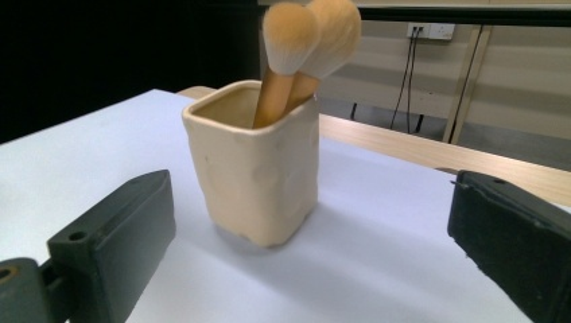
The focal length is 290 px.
- the cream square cup at (x=260, y=166) depth value (millimeters): 185
- the spot at (x=193, y=154) distance from lens (millimeters): 216
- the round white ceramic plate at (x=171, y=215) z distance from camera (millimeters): not in frame
- the spot at (x=365, y=298)-the spot at (x=97, y=98) closer to camera: spot at (x=365, y=298)
